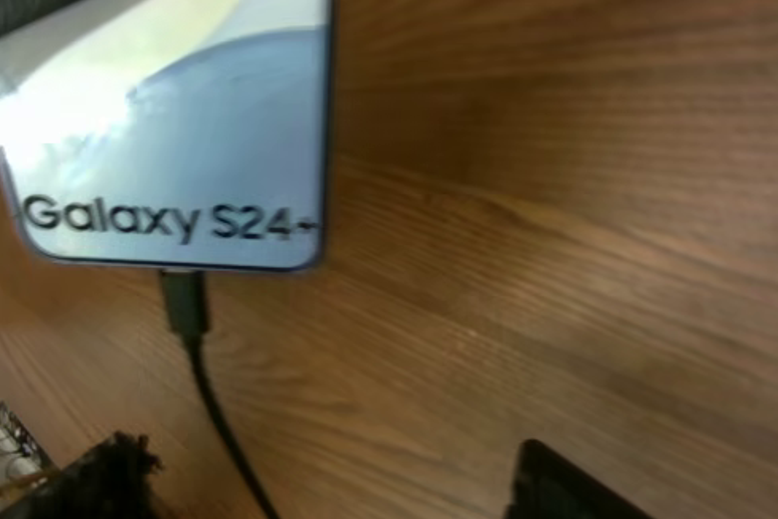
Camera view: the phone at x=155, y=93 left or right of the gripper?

Left.

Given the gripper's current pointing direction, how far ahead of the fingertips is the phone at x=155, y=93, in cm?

3.7 centimeters.

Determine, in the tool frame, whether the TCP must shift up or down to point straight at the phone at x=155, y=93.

Up.

